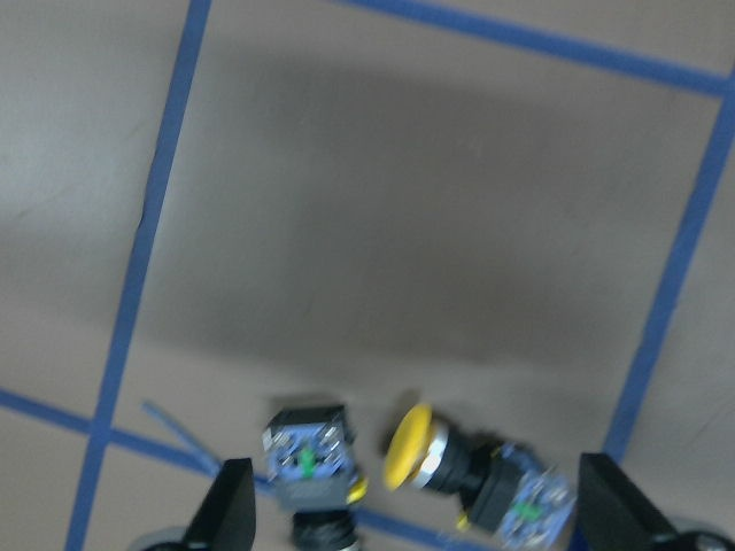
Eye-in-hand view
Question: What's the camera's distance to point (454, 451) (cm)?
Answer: Relative to the camera, point (454, 451) sits at a depth of 22.3 cm.

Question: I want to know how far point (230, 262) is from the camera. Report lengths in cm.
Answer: Relative to the camera, point (230, 262) sits at a depth of 25.9 cm.

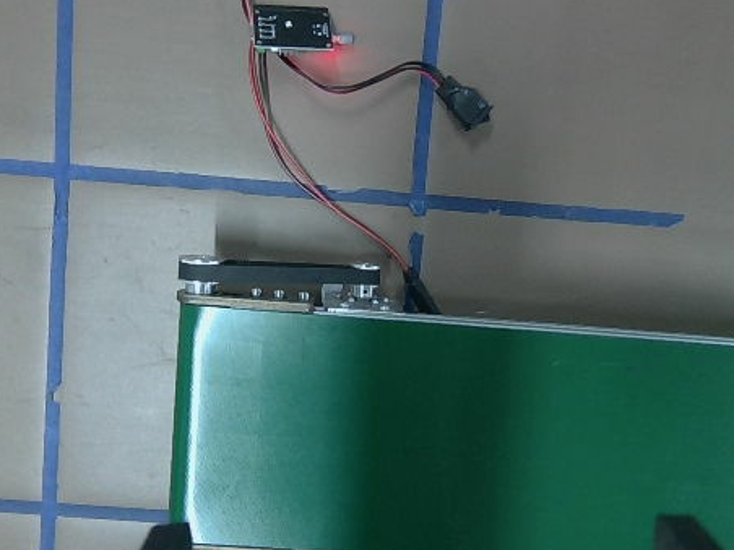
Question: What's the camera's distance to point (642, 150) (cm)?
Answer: Relative to the camera, point (642, 150) sits at a depth of 51.8 cm.

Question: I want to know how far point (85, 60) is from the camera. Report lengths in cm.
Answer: Relative to the camera, point (85, 60) sits at a depth of 49.0 cm.

